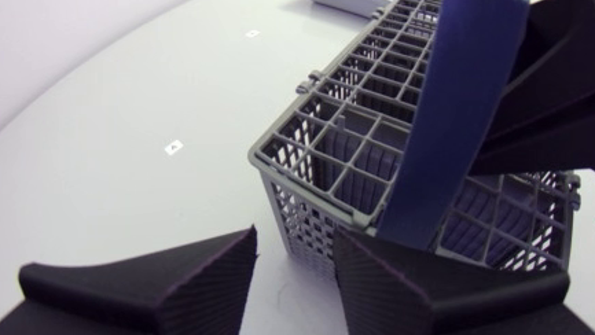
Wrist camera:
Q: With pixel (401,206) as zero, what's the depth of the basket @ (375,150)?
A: 4.9 cm
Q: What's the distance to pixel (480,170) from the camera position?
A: 8.7 cm
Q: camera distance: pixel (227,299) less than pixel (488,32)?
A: No
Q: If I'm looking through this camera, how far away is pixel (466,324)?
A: 3.8 cm
